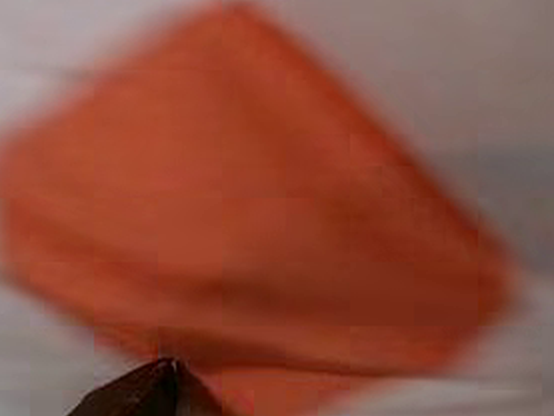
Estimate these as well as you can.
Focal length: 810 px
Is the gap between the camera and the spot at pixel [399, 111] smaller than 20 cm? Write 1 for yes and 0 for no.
1

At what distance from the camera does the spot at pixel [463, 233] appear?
9.2 cm

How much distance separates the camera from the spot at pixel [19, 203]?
10.1 cm

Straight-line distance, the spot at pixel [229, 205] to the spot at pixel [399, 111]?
2.2 cm

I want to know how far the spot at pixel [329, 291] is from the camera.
9.8 cm

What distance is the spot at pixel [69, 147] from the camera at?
9.7 cm

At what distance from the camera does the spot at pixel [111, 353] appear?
11.0 cm

